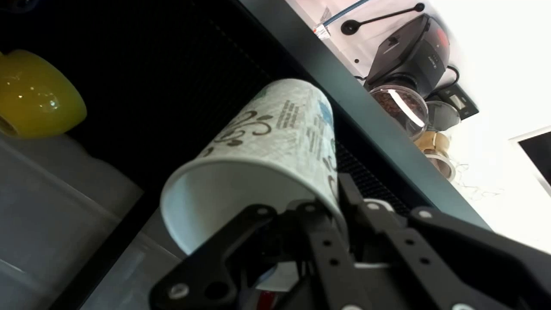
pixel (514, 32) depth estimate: 72.8 cm
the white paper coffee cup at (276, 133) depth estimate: 14.9 cm
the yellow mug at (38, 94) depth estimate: 32.3 cm
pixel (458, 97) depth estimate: 87.4 cm
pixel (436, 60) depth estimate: 67.3 cm
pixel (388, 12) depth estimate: 79.6 cm
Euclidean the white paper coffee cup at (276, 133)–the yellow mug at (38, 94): 30.3 cm
